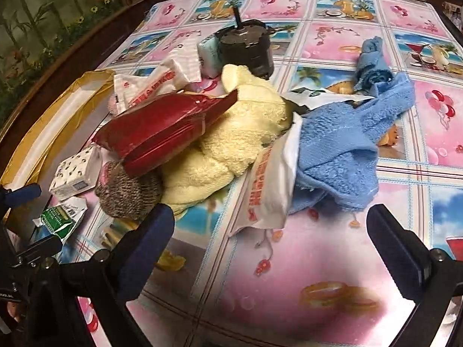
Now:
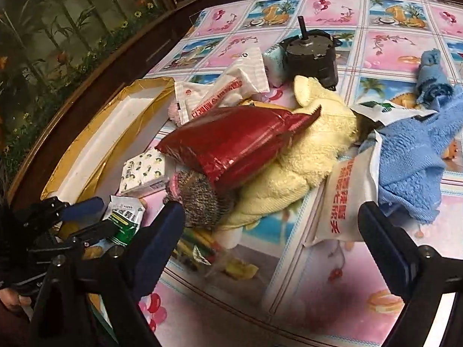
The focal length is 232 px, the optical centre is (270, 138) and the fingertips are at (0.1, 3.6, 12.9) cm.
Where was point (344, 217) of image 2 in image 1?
[259, 203]
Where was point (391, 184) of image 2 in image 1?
[311, 168]
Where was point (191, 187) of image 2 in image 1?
[117, 176]
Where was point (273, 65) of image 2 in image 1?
[207, 55]
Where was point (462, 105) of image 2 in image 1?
[405, 92]
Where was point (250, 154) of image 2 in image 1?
[159, 137]
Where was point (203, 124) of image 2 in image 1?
[130, 112]
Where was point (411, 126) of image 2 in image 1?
[339, 109]
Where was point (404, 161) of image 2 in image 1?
[325, 143]
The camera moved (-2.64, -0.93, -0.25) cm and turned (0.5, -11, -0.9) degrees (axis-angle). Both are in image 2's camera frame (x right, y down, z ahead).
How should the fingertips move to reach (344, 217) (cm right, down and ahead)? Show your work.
Match in image 1: (259, 203)
Lens distortion: too large to triangulate
Depth by eye ≈ 13.0 cm
Right of the camera ≈ 4.4 cm
Down from the camera ≈ 4.8 cm
From the fingertips = (right, down, depth) - fingertips = (4.4, 4.8, 13.0) - (0.1, 3.6, 12.9) = (4.3, 1.2, 0.1) cm
Is that point where the fingertips would close? maybe
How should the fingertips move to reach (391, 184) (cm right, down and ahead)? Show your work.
Match in image 1: (311, 168)
Lens distortion: too large to triangulate
Depth by eye ≈ 13.1 cm
Right of the camera ≈ 7.7 cm
Down from the camera ≈ 2.9 cm
From the fingertips = (right, down, depth) - fingertips = (7.7, 2.9, 13.1) - (0.1, 3.6, 12.9) = (7.6, -0.7, 0.2) cm
Is that point where the fingertips would close? no
